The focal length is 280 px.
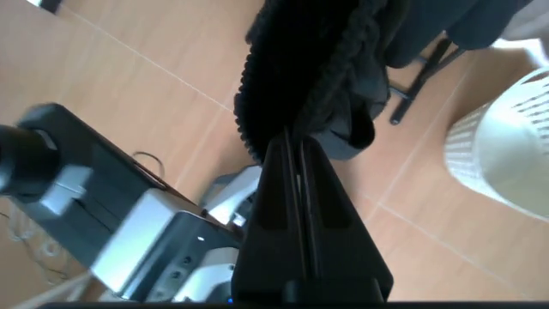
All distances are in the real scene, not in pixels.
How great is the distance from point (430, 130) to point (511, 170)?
0.304 meters

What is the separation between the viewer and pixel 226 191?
3.559 feet

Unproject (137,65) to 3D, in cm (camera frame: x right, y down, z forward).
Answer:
(-64.9, -42.5, 134.8)

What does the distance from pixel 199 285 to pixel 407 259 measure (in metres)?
1.032

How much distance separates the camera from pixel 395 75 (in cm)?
115.6

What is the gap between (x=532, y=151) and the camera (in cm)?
98.6

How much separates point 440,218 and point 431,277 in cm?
24.6

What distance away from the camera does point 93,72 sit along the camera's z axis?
4.535 feet

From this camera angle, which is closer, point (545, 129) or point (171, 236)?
point (171, 236)

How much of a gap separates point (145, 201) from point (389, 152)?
3.327 ft

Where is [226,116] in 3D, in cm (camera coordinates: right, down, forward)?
(-20.7, -16.9, 127.0)

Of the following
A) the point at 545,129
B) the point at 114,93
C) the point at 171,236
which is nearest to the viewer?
the point at 171,236

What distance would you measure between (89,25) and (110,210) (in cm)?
140.7

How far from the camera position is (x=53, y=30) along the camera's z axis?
1.422 metres

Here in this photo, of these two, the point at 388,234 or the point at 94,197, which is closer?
the point at 94,197

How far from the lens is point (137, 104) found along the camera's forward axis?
134.0 centimetres

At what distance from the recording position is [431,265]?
3.692ft

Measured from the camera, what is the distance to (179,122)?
1.302 metres

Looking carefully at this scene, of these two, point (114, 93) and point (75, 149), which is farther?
point (114, 93)

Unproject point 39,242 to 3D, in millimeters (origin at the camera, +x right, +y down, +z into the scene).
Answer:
(-1246, 480, 1486)

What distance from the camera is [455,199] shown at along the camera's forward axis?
111.0 centimetres

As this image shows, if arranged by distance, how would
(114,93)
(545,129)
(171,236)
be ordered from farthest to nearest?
(114,93) > (545,129) > (171,236)

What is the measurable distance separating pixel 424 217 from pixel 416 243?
0.111 meters
